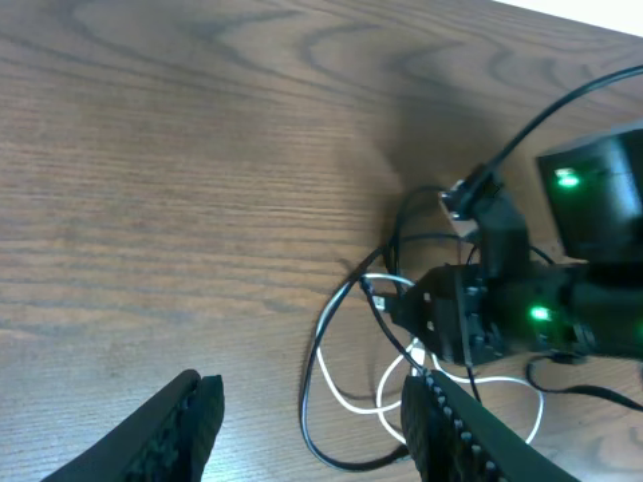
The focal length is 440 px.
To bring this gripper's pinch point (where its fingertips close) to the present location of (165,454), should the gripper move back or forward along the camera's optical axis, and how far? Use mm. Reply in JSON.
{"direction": "back", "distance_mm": 35}

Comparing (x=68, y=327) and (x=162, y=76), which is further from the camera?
(x=162, y=76)

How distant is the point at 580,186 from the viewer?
21.4 cm

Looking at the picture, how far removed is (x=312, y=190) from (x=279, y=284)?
0.301 feet

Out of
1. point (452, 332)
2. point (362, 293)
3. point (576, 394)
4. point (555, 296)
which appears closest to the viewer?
point (555, 296)

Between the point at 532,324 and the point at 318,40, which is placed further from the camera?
the point at 318,40

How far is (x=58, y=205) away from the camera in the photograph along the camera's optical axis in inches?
12.46

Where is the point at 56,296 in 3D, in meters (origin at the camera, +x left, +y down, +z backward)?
(0.191, 0.040, -0.309)

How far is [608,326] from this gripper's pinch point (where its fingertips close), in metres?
0.202

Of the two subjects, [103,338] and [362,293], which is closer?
[103,338]

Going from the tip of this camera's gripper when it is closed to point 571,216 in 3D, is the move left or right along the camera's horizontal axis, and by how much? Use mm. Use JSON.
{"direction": "right", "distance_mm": 131}

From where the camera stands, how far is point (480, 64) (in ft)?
1.669

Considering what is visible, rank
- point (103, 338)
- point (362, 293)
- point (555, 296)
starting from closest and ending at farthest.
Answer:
point (555, 296) < point (103, 338) < point (362, 293)

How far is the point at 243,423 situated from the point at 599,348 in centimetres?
25.8

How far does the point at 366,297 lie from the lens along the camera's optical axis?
1.343 ft

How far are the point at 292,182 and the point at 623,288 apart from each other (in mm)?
261

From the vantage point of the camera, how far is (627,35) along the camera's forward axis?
63.7 centimetres

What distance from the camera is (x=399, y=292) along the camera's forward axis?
42.2 centimetres

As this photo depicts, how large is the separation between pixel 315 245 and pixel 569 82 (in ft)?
1.409

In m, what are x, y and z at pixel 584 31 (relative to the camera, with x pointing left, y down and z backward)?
(-0.361, -0.287, -0.597)

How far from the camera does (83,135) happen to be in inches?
12.96

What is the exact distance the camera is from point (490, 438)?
0.066 m

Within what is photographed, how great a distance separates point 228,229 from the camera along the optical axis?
365 mm

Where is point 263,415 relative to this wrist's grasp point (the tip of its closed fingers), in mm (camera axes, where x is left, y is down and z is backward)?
(46, 110, -262)

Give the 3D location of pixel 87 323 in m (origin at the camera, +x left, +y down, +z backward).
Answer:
(0.172, 0.060, -0.314)

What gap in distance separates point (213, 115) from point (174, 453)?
34.9cm
